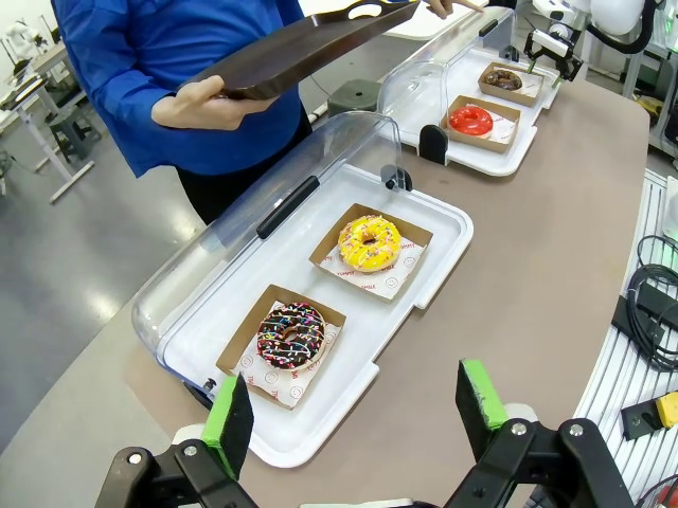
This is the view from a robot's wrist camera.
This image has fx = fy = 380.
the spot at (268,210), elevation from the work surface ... 191 millimeters
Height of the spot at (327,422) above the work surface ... 24 millimeters
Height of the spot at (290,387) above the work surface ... 19 millimeters
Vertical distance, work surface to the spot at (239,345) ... 22 millimeters
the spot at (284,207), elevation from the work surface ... 196 millimeters
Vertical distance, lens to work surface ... 485 millimeters
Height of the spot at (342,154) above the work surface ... 187 millimeters
